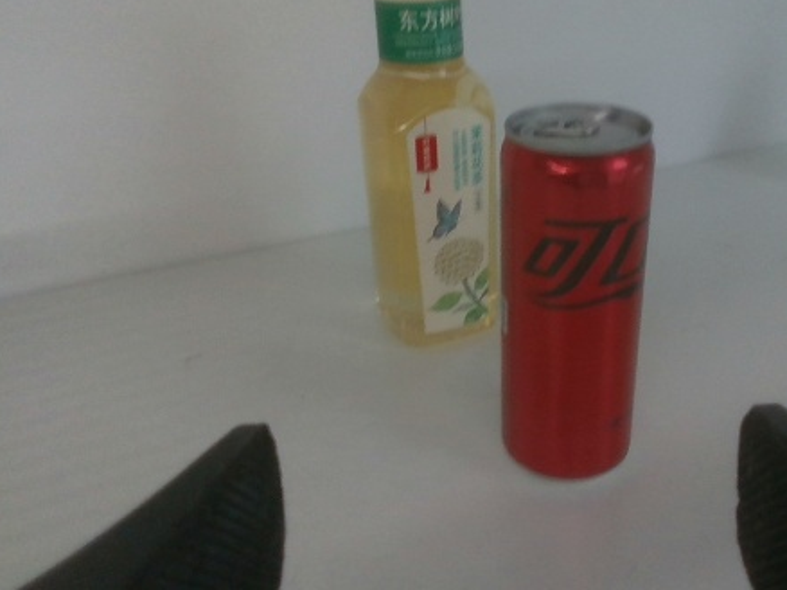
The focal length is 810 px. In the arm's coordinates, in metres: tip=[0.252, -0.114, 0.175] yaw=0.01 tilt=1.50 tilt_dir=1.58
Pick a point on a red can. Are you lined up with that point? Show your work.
Red can: at (577, 146)
Where the gripper would land, going straight down: below the picture
Error right in the picture ≈ 0.027 m
Error up in the picture ≈ 0.169 m
Picture right, in the arm's axes = (cos(yaw), sin(yaw)) = (cos(0.01), sin(0.01)) = (1.000, 0.010)
Picture up, in the arm's axes = (-sin(yaw), cos(yaw)) = (-0.010, 1.000)
Move = error right × picture right + error up × picture up = 0.027 × (1.000, 0.010) + 0.169 × (-0.010, 1.000) = (0.025, 0.169) m
New position = tip + move = (0.252, -0.114) + (0.025, 0.169) = (0.277, 0.055) m
Distance to move = √(0.025² + 0.169²) = 0.171 m
Lined up (within 0.02 m)? 0.171 ≥ 0.02, so no
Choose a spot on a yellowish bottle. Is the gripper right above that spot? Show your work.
Yellowish bottle: at (424, 101)
Where the gripper would land, going straight down: below the picture
Error right in the picture ≈ -0.031 m
Error up in the picture ≈ 0.273 m
Picture right, in the arm's axes = (cos(yaw), sin(yaw)) = (cos(0.01), sin(0.01)) = (1.000, 0.010)
Picture up, in the arm's axes = (-sin(yaw), cos(yaw)) = (-0.010, 1.000)
Move = error right × picture right + error up × picture up = -0.031 × (1.000, 0.010) + 0.273 × (-0.010, 1.000) = (-0.034, 0.273) m
New position = tip + move = (0.252, -0.114) + (-0.034, 0.273) = (0.218, 0.159) m
Distance to move = √((-0.034)² + 0.273²) = 0.275 m
Lined up (within 0.02 m)? 0.275 ≥ 0.02, so no
